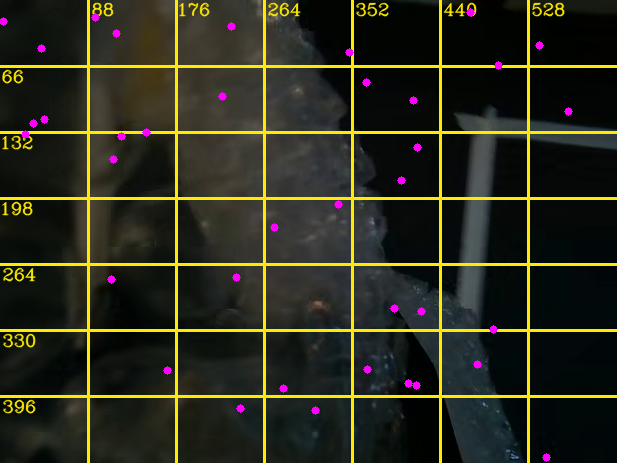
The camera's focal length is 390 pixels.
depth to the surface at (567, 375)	57cm
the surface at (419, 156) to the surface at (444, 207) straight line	9cm
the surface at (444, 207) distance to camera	59cm
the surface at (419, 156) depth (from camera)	59cm
